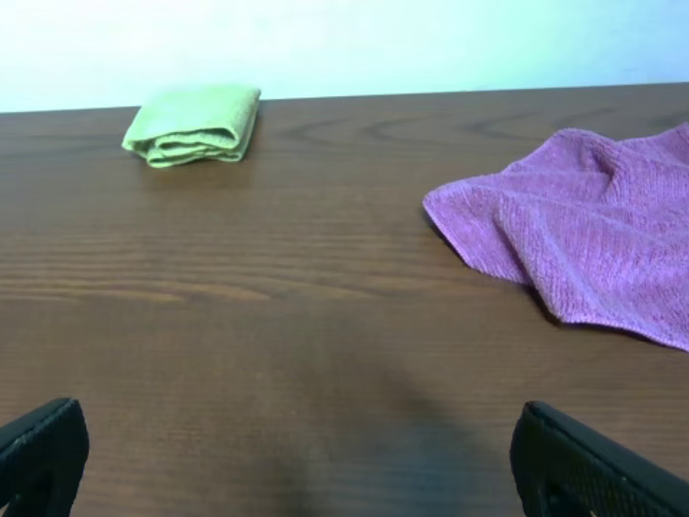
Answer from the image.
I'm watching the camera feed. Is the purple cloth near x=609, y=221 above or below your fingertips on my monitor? Above
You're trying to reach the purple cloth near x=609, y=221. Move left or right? Right
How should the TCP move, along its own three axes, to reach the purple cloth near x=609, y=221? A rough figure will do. 23 centimeters right, 5 centimeters down, 25 centimeters forward
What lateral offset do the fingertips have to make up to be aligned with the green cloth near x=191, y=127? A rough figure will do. 10 centimeters left
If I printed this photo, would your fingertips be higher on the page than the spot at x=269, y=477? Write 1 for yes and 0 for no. 1
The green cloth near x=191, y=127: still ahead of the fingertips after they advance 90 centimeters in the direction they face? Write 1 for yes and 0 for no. 0
